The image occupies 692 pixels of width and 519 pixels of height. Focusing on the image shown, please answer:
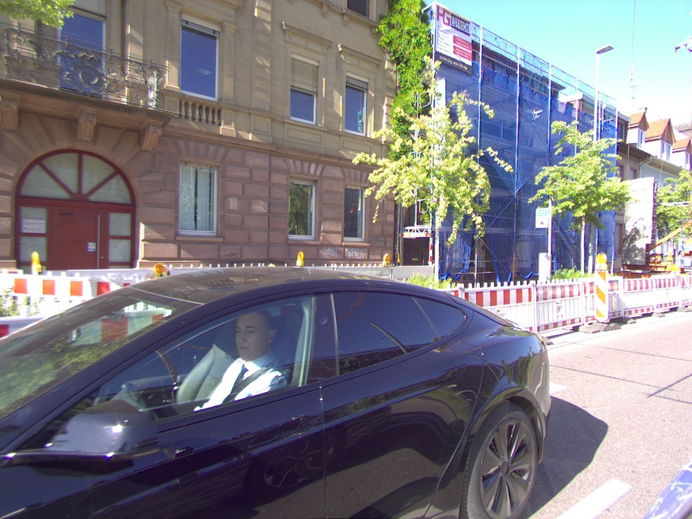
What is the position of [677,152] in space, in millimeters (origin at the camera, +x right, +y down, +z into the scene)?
(29599, -9233, 37737)

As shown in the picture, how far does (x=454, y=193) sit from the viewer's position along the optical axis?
38.0 ft

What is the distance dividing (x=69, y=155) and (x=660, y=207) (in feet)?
81.5

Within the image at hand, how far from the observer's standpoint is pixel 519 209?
17.8 meters

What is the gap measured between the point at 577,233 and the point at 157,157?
18979 millimetres

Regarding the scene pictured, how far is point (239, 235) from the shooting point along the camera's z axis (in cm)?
1216

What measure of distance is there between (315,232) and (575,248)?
17.4 metres

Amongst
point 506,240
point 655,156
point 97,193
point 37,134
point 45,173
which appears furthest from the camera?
point 655,156

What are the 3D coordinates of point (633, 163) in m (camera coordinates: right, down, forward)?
(19.60, -6.31, 28.85)

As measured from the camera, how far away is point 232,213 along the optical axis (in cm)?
1202

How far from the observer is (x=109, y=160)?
10839 millimetres

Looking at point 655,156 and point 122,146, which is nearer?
point 122,146

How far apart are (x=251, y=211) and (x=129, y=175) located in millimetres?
3175

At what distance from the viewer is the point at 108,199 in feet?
35.8

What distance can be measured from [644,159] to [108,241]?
33.5m

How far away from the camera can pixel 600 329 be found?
912cm

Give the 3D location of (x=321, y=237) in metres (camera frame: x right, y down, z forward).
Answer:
(-0.80, -0.70, 13.92)

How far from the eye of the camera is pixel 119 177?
36.2ft

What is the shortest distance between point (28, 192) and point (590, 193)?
18532mm

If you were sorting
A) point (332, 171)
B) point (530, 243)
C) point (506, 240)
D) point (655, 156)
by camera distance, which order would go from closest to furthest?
point (332, 171), point (506, 240), point (530, 243), point (655, 156)

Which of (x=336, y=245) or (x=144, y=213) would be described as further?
(x=336, y=245)

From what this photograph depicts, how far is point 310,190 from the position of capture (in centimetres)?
1430

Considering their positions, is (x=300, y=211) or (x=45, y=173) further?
(x=300, y=211)
